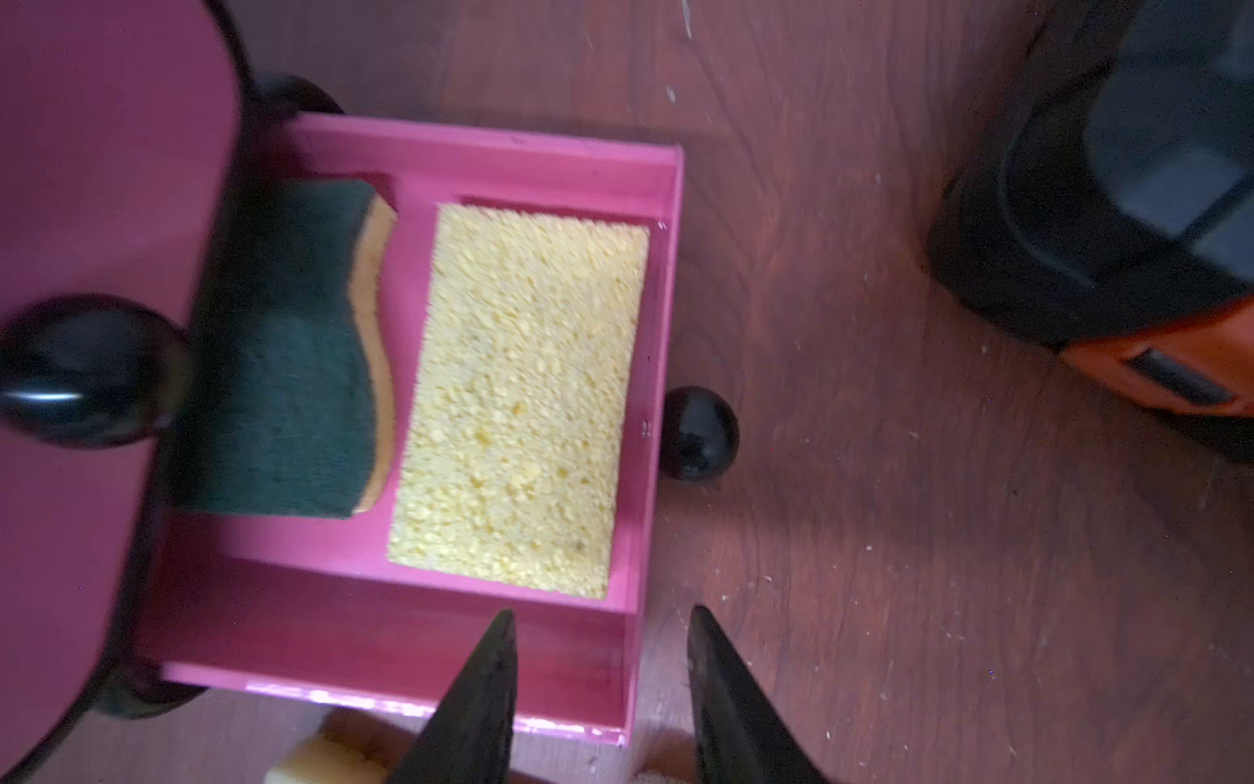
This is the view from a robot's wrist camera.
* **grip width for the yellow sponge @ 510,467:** 7.5 cm.
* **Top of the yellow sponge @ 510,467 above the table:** 2.3 cm.
